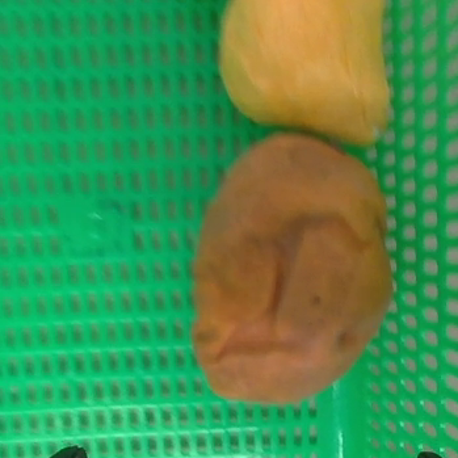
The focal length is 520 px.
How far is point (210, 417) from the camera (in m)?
0.211
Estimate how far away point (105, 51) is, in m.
0.195
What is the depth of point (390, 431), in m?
0.187
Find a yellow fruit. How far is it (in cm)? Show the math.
Location: (305, 59)
Endpoints: (221, 68), (383, 68)
Size in the image = 383 - 221 = 162 px
True size ≈ 5.2 cm
Distance = focal length · true size / size in the image = 520 · 5.2 / 162 = 16.7 cm
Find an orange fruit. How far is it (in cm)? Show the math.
Location: (289, 288)
Endpoints: (292, 134), (292, 400)
Size in the image = 400 - 134 = 266 px
True size ≈ 8.4 cm
Distance = focal length · true size / size in the image = 520 · 8.4 / 266 = 16.4 cm
